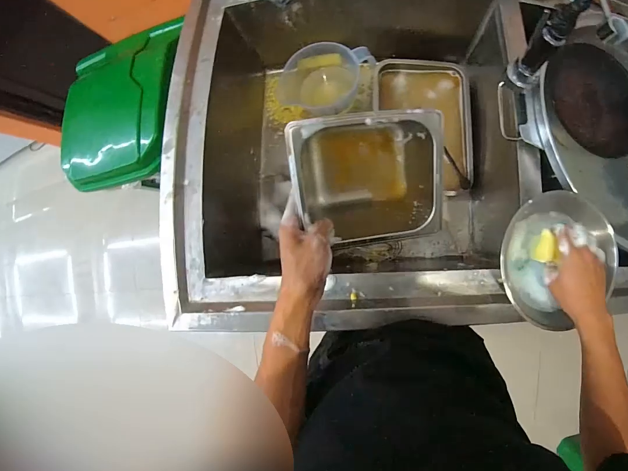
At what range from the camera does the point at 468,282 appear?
0.492 metres

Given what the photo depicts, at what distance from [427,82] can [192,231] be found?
23.06 inches

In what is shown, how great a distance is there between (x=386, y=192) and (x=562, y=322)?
0.313 meters

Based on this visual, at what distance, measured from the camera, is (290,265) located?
39.9 cm

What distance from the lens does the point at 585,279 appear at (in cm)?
34.7

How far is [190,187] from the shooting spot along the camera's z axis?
0.565 metres

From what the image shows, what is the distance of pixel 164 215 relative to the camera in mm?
562

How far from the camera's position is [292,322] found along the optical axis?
0.389 metres

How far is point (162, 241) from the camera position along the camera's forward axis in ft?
1.854

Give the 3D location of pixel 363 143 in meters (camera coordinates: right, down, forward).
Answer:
(0.065, -0.128, 0.485)

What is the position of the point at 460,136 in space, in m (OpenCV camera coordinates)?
(0.306, -0.223, 0.713)

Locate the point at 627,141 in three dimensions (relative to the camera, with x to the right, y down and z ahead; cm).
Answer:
(62.5, -22.8, 51.2)

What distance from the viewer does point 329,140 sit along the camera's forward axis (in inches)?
19.90

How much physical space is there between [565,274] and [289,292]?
340 mm

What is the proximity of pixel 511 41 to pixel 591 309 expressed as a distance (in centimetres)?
46.3

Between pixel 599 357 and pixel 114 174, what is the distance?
3.170 ft

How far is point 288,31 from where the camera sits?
69.9 centimetres
